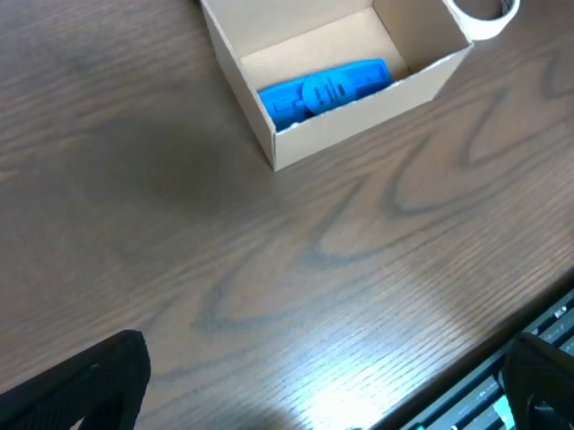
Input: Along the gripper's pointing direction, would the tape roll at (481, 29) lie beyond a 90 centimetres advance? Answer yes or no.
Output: No
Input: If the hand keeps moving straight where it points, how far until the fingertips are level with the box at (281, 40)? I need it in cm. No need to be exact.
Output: Approx. 39 centimetres
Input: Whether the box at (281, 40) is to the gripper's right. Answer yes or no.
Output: No
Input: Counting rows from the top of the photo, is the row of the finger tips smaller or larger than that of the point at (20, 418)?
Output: Smaller
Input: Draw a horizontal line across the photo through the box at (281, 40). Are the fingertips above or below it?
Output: Below
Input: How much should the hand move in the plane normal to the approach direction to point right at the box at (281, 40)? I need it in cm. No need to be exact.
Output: 5 centimetres to the left, 6 centimetres up
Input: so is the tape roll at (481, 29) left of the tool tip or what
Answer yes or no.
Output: No
